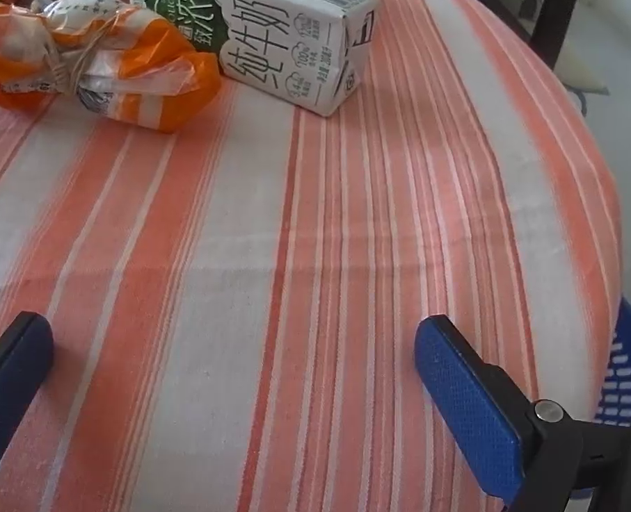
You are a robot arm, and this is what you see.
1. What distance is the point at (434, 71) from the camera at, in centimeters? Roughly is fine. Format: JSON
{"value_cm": 20}
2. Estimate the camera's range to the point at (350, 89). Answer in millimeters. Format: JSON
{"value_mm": 181}
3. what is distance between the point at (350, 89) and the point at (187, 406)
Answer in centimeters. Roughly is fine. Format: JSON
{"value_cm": 15}
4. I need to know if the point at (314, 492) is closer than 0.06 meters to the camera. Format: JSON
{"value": false}
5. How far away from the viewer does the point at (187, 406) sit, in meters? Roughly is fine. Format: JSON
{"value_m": 0.10}
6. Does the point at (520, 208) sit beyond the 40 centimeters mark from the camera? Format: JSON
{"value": false}
